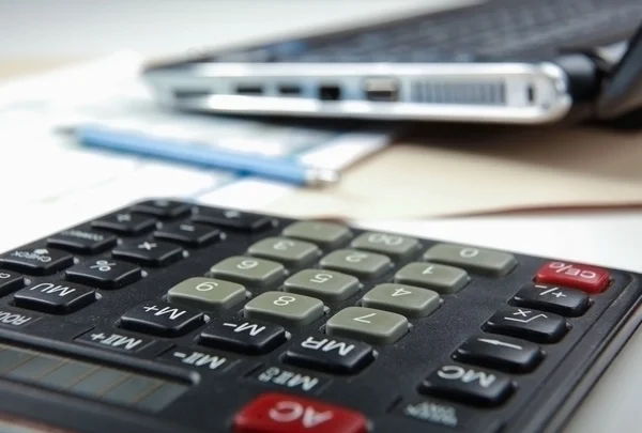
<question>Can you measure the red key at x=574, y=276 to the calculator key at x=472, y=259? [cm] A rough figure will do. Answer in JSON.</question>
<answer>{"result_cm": 2}</answer>
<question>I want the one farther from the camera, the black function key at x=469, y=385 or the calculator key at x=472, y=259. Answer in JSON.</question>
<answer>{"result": "calculator key"}</answer>
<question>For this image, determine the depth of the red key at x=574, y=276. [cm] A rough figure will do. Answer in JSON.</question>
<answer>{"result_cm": 26}</answer>
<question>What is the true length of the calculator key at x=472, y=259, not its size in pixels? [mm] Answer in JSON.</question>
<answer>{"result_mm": 17}</answer>
